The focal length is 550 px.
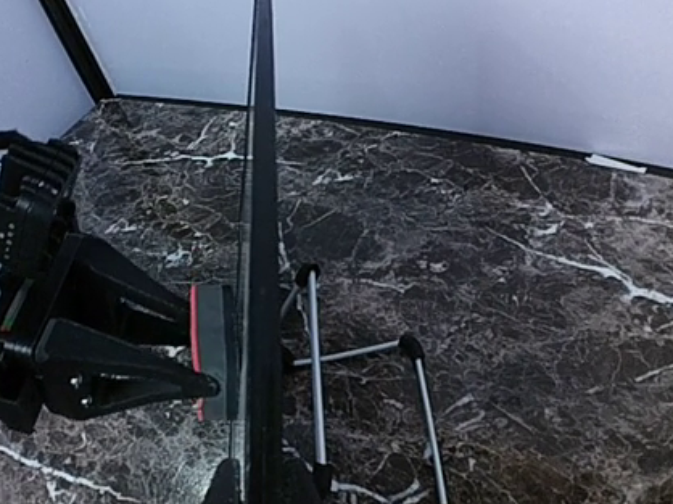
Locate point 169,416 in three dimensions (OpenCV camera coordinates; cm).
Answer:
(-13.3, 13.7, 42.5)

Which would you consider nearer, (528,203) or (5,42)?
(528,203)

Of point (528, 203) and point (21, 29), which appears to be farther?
point (21, 29)

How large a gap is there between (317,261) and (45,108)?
62.4 centimetres

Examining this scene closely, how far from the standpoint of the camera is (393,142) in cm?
59.9

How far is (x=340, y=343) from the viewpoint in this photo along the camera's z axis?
443mm

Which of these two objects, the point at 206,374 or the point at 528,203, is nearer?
the point at 206,374

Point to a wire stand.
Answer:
[379,432]

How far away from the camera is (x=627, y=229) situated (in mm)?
449

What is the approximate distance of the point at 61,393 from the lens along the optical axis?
0.22 m

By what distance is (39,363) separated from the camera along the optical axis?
0.20m

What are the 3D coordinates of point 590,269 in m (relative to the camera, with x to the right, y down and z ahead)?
(0.214, 0.018, 0.433)

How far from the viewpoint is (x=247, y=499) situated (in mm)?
78

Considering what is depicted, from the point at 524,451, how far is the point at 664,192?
0.938ft

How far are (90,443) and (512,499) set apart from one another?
0.34 meters

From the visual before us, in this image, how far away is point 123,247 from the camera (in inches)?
22.98

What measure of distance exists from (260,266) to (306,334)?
0.35m

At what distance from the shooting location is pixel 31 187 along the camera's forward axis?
16.1 centimetres
